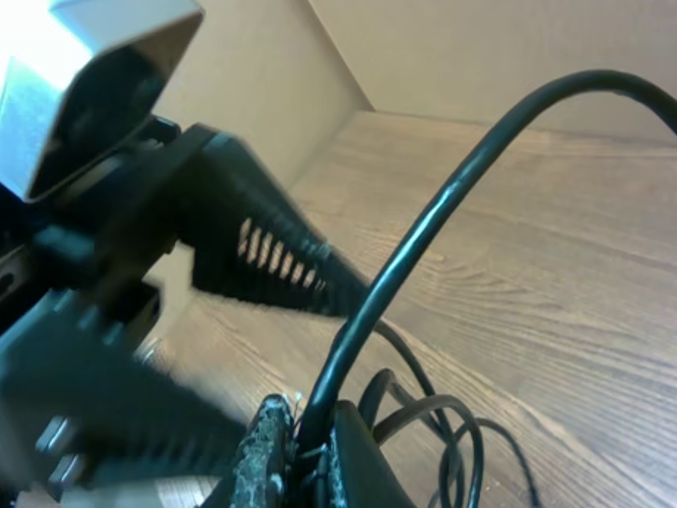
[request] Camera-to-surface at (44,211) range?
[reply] Measured from the camera, the surface at (44,211) is 12.4 centimeters away.
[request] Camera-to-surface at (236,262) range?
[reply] Measured from the camera, the surface at (236,262) is 17.4 centimeters away.
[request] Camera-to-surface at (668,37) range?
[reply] Measured from the camera, the surface at (668,37) is 50.0 centimeters away.
